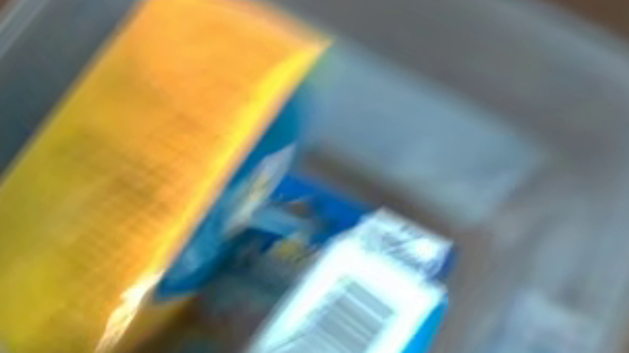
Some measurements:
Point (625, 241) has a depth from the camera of 23.9 cm.
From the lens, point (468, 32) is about 26.5 cm away.
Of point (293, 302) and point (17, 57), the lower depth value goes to point (293, 302).
